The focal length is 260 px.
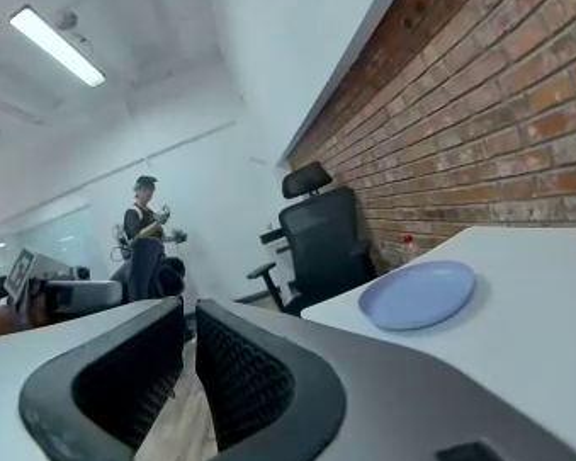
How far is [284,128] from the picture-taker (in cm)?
192.2

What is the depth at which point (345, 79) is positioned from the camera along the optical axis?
1114 millimetres

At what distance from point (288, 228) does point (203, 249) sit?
167.2 cm

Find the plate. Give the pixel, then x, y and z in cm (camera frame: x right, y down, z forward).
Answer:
[417, 293], at (29.6, 14.5, 61.4)

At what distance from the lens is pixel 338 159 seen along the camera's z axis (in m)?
1.64

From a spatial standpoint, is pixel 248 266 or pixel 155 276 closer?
pixel 155 276

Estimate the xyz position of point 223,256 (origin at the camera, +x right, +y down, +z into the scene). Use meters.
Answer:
(-0.773, 0.330, 3.157)

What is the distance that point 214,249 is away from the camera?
3131mm

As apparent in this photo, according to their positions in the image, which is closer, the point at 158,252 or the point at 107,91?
the point at 158,252

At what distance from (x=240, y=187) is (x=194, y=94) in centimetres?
139.2

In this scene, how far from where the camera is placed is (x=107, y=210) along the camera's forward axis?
9.303 ft

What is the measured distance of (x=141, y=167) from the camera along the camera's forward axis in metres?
2.85

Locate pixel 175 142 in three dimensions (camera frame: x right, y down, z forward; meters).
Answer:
(-1.375, -1.107, 2.894)

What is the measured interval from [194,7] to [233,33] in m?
0.68

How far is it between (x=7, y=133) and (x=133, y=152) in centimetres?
247.6

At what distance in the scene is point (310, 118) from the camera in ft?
4.94

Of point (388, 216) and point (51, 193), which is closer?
point (388, 216)

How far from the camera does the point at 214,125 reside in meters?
2.97
